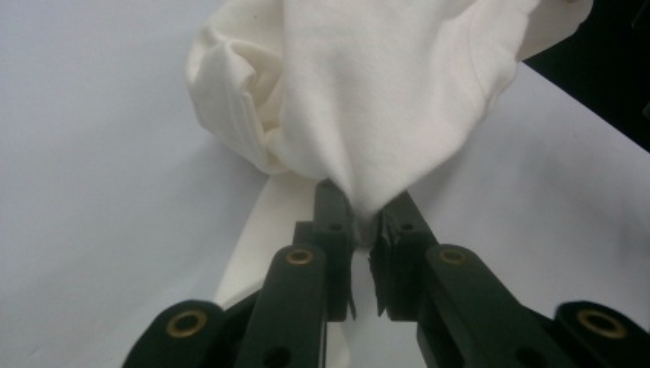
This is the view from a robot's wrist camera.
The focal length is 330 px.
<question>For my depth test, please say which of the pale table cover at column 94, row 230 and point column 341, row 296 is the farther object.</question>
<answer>the pale table cover at column 94, row 230</answer>
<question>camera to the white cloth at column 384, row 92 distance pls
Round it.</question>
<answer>10 cm</answer>
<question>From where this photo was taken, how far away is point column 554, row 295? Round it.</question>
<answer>24 cm</answer>
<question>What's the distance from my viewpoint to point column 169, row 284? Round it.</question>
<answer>17 cm</answer>
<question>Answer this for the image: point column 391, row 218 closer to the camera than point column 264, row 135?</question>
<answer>yes</answer>
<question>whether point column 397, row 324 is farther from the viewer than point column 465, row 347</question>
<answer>yes</answer>
